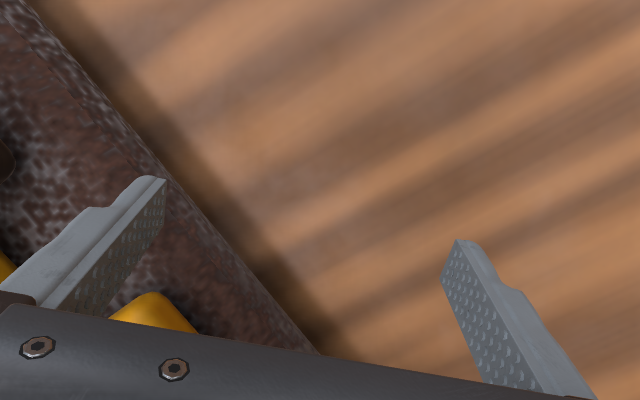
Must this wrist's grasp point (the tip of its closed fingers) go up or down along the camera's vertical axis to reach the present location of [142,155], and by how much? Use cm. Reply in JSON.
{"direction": "up", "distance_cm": 3.2}

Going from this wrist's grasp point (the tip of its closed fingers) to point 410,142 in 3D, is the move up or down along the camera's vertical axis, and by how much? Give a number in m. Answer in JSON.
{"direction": "up", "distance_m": 0.040}

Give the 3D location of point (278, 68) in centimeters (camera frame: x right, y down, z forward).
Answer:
(-1.9, -6.1, 19.7)

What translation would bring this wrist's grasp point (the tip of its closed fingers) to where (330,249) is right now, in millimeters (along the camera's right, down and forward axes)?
(9, 14, 57)

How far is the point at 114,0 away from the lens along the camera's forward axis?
7.65 inches

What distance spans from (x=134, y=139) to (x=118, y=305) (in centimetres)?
7.4

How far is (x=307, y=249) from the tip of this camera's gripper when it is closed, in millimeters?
60

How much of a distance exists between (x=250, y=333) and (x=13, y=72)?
14.4 centimetres

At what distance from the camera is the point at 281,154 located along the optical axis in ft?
0.69

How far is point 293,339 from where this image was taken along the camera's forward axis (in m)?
0.21

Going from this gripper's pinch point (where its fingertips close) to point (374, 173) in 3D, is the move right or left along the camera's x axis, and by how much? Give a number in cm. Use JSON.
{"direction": "right", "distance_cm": 3.0}

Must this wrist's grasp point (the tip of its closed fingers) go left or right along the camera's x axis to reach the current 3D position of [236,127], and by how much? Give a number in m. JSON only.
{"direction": "left", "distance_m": 0.037}

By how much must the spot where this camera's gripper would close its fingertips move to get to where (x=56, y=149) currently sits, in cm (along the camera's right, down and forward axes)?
(-10.3, -3.3, 0.7)

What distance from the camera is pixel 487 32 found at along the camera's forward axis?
0.19 m

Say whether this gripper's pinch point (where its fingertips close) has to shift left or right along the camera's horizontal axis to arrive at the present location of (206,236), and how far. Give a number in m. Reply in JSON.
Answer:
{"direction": "left", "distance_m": 0.049}

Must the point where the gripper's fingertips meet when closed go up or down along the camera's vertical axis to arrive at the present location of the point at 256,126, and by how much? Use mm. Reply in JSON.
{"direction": "up", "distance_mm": 48}

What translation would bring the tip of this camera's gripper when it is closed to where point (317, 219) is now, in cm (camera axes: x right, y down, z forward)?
(0.2, -0.2, 5.3)

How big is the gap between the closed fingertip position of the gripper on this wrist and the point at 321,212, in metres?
0.05

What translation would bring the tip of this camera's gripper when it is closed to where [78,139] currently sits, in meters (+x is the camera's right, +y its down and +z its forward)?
(-0.095, -0.037, 0.008)

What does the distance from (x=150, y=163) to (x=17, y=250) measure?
68mm
